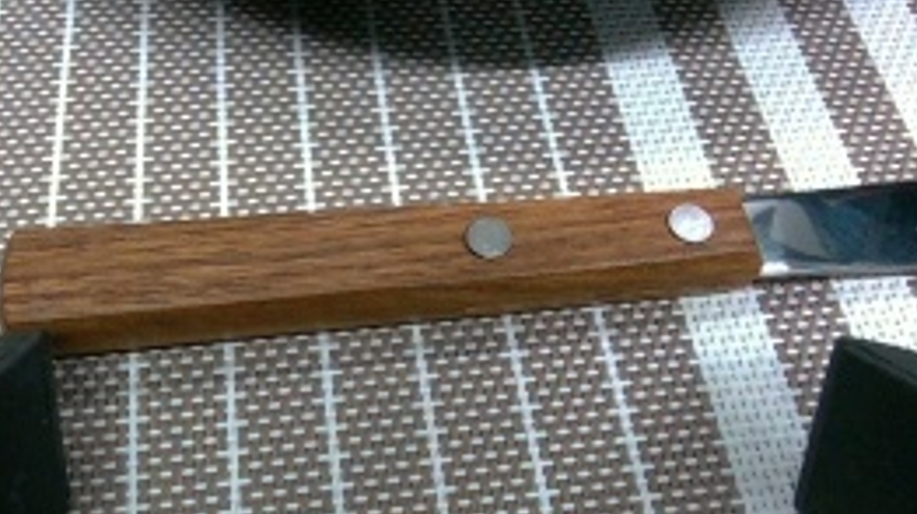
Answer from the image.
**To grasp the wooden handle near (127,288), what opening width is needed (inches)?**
My estimate is 0.6 in.

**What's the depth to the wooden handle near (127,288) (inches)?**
It's about 3.8 in away.

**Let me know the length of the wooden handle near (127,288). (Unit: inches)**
I'd guess 3.8 in.

